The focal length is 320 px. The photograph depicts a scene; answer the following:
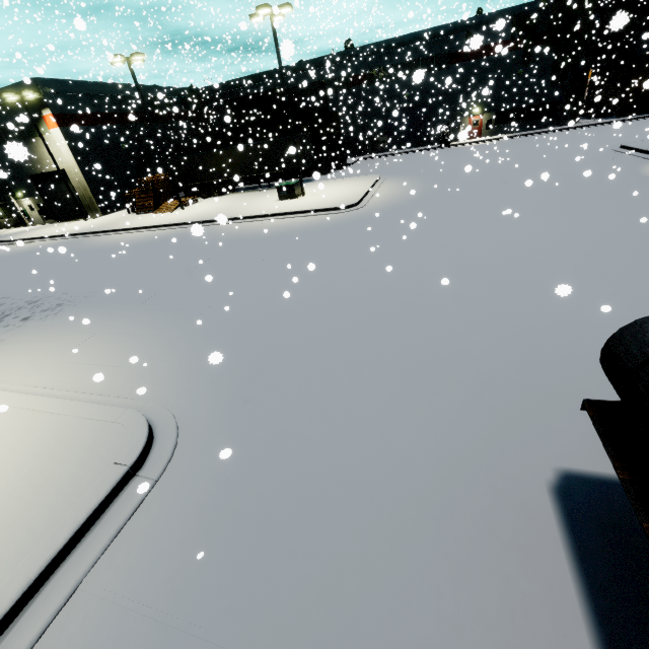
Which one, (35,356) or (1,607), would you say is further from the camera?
(35,356)

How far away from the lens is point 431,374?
599 centimetres

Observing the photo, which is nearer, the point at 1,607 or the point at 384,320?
the point at 1,607

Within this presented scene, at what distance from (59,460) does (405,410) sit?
5.71m

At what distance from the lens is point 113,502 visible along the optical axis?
4.68m

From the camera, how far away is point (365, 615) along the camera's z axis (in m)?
3.23

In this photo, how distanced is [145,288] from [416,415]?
1150 centimetres

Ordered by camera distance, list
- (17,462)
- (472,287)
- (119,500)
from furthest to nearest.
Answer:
(472,287) > (17,462) > (119,500)

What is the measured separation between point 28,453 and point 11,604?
268 cm

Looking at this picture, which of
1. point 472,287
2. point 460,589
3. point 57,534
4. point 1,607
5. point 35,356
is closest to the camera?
point 460,589

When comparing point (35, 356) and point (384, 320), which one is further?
point (35, 356)

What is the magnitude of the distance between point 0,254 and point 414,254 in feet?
99.1

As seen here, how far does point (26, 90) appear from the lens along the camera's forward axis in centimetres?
2469

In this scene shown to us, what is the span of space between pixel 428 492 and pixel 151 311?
9764mm

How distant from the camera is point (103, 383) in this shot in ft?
24.4

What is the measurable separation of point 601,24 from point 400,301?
5047 centimetres

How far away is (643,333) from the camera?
2723mm

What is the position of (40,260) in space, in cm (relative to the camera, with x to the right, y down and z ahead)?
(-1760, -398, 2008)

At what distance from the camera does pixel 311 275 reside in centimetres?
1101

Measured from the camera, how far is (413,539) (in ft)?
12.3

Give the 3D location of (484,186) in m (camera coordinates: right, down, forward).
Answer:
(8.94, -7.74, 18.16)

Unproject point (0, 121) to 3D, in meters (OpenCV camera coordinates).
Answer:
(-29.11, -18.27, 29.16)

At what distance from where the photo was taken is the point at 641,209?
1140 centimetres
